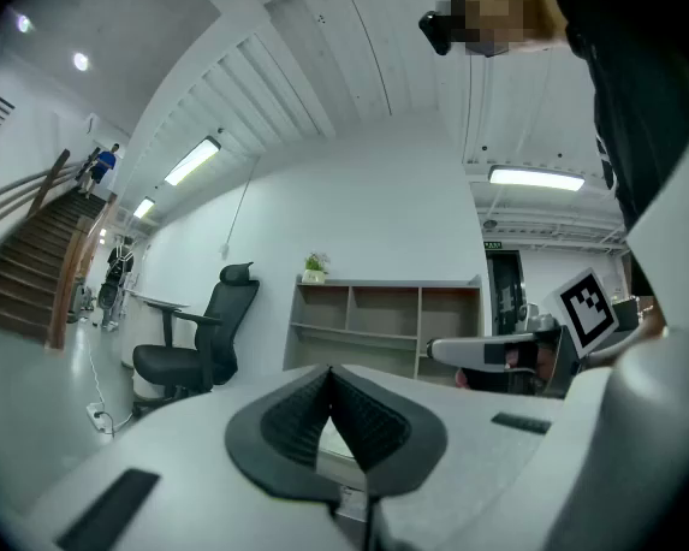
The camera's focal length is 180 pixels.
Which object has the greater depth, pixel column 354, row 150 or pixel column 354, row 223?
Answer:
Pixel column 354, row 150.
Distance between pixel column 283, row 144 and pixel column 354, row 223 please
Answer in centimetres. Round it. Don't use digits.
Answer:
One hundred fifty-nine centimetres.
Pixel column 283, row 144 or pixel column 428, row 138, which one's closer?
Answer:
Pixel column 428, row 138.
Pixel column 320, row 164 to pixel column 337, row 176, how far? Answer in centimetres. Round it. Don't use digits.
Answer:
Twenty-nine centimetres.
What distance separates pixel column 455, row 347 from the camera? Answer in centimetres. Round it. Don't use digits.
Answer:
Sixteen centimetres.
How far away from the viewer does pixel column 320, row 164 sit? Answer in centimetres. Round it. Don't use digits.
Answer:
One hundred forty-five centimetres.
